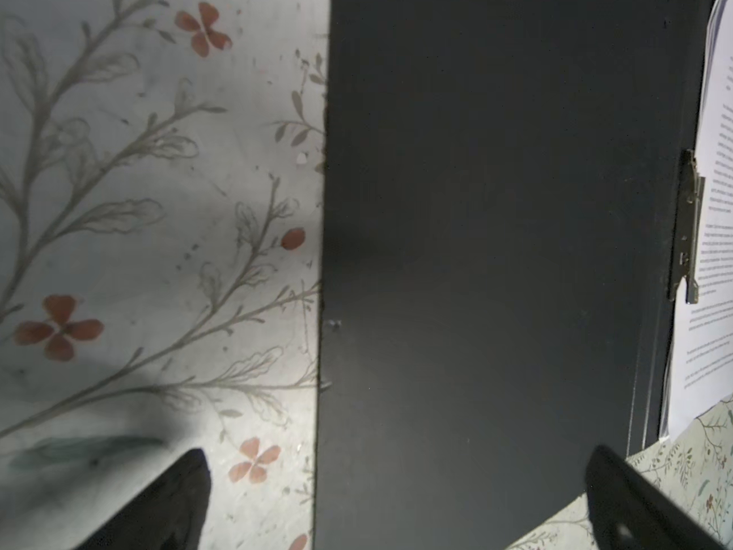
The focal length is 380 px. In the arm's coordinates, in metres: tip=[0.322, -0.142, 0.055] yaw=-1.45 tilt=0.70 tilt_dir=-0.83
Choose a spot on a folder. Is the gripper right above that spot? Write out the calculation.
Folder: at (500, 206)
Spot straight below the gripper: (326, 409)
Offset right in the picture ≈ 0.079 m
Offset up in the picture ≈ 0.064 m
Picture right, in the arm's axes = (cos(yaw), sin(yaw)) = (cos(-1.45), sin(-1.45)) = (0.121, -0.993)
Picture up, in the arm's axes = (-sin(yaw), cos(yaw)) = (0.993, 0.121)
Move = offset right × picture right + offset up × picture up = 0.079 × (0.121, -0.993) + 0.064 × (0.993, 0.121) = (0.073, -0.071) m
Target = tip + move = (0.322, -0.142) + (0.073, -0.071) = (0.395, -0.213) m
Distance to move = √(0.073² + (-0.071)²) = 0.102 m
Lined up (within 0.02 m)? 0.102 ≥ 0.02, so no
